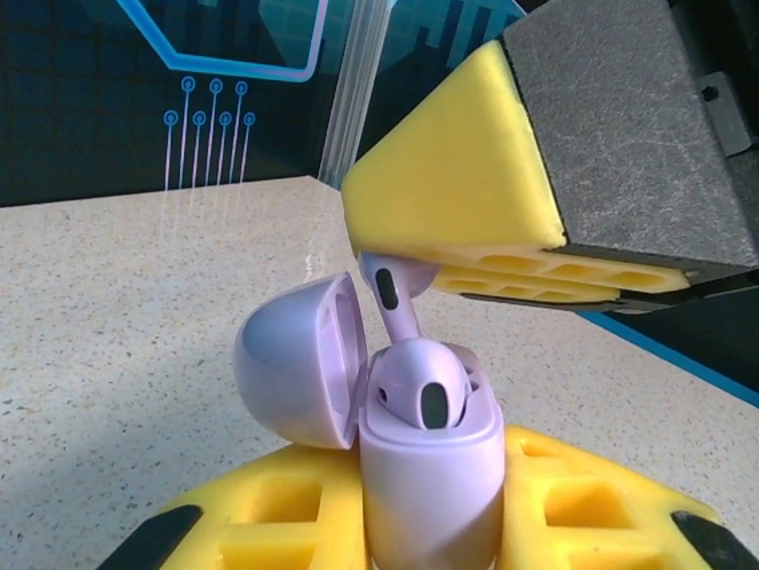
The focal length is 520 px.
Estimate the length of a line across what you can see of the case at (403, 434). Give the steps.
True size: about 4.6 cm
Opposite edges: (287, 293), (497, 547)
Apparent size = sqrt((497 - 287)^2 + (547 - 293)^2) = 330 px
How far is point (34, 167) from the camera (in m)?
0.489
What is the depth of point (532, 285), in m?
0.111
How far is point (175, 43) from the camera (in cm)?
55.2
